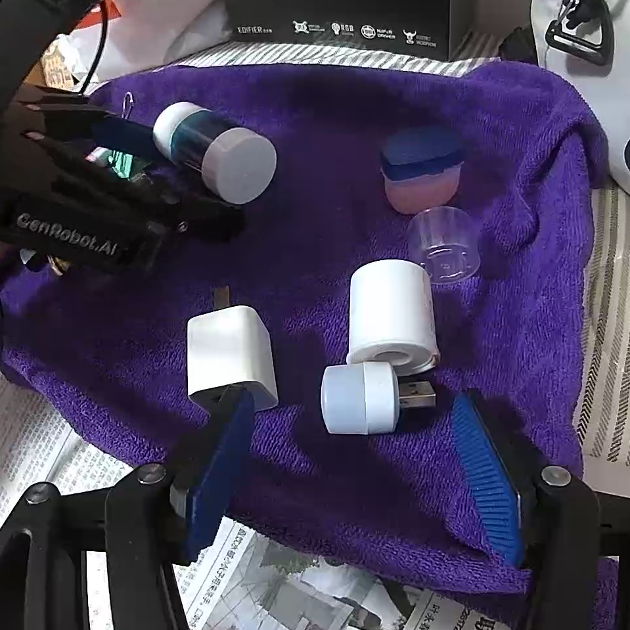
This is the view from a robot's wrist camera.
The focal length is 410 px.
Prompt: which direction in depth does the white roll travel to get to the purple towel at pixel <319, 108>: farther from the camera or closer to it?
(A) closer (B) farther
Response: B

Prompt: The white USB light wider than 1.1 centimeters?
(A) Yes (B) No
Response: A

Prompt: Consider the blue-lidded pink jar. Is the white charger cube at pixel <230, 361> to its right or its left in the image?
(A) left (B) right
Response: A

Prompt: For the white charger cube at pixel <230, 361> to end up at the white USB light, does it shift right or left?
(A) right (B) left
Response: A

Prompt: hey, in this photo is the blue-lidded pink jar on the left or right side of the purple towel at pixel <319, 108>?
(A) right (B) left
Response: A

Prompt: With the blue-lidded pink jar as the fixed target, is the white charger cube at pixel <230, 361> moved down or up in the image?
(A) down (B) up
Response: B

